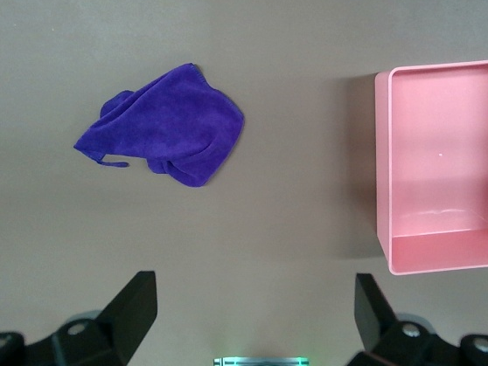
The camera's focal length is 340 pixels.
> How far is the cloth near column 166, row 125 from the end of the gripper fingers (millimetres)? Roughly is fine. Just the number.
444
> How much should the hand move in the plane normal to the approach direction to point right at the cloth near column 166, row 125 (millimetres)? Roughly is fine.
left: 175, then up: 67
